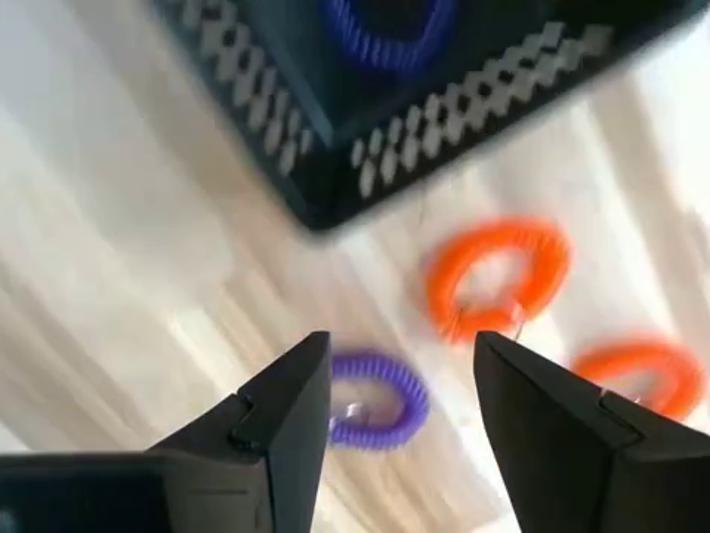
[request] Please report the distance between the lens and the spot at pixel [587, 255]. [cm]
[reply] Estimated at 18.5 centimetres.
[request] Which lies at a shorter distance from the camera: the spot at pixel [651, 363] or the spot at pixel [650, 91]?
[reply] It's the spot at pixel [650, 91].
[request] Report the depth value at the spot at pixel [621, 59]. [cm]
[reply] Estimated at 11.4 centimetres.
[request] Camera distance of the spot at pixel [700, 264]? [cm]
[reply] Close to 18.9 centimetres.
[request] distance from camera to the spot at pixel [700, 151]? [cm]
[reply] Around 17.4 centimetres.
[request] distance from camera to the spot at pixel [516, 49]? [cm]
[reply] 14.9 centimetres or so.
